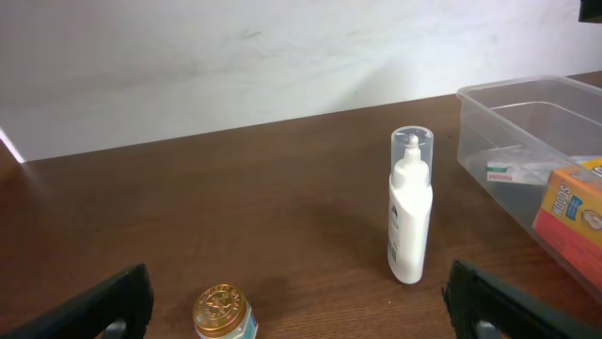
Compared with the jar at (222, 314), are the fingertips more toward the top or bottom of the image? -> top
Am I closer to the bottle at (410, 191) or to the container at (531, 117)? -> bottle
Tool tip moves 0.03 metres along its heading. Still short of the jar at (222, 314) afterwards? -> yes
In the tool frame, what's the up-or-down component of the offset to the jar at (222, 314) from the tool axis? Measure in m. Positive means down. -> 0.117
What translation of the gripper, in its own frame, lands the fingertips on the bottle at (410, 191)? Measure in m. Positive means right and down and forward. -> (0.081, 0.041, 0.125)
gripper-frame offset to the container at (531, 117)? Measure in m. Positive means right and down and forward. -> (0.307, 0.042, 0.324)
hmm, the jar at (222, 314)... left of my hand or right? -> left
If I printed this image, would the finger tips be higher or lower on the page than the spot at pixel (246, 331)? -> higher
